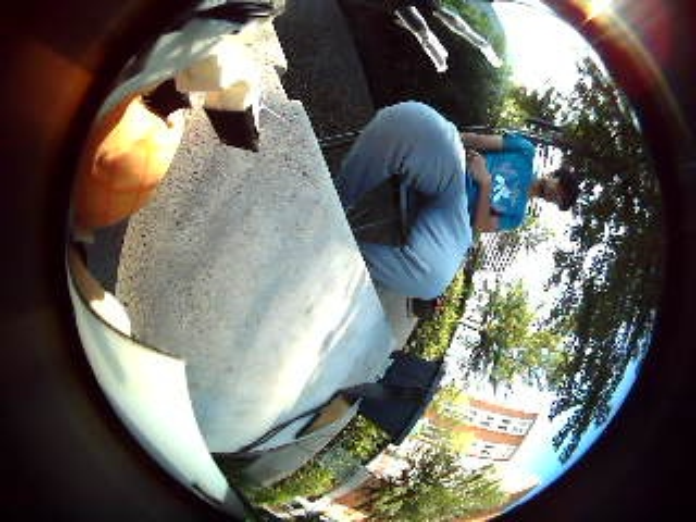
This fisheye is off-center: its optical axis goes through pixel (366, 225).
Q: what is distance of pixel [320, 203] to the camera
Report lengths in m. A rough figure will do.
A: About 0.20 m from the camera.
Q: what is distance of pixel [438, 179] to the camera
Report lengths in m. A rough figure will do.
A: About 0.43 m from the camera.
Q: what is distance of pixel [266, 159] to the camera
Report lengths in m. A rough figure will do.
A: About 0.13 m from the camera.
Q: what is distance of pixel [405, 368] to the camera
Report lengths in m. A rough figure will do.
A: About 0.71 m from the camera.
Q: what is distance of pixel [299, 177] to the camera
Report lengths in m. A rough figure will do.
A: About 0.16 m from the camera.
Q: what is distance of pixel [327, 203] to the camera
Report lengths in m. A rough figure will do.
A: About 0.21 m from the camera.
